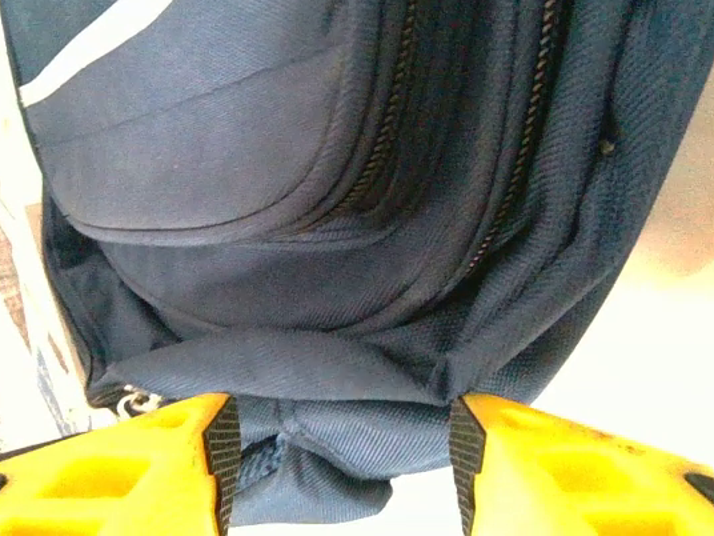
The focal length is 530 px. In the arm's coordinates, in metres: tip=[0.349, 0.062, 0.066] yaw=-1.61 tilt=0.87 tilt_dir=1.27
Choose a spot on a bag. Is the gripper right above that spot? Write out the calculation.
Bag: at (356, 139)
Spot straight below the gripper: (409, 386)
Error right in the image ≈ -0.003 m
Error up in the image ≈ 0.049 m
Image right, in the arm's axes = (cos(yaw), sin(yaw)) = (cos(-1.61), sin(-1.61)) = (-0.039, -0.999)
Image up, in the arm's axes = (-sin(yaw), cos(yaw)) = (0.999, -0.039)
Move = error right × image right + error up × image up = -0.003 × (-0.039, -0.999) + 0.049 × (0.999, -0.039) = (0.049, 0.001) m
Goal = tip + move = (0.349, 0.062) + (0.049, 0.001) = (0.398, 0.063) m
Length of the move = √(0.049² + 0.001²) = 0.049 m
Lined up (within 0.02 m)? 0.049 ≥ 0.02, so no
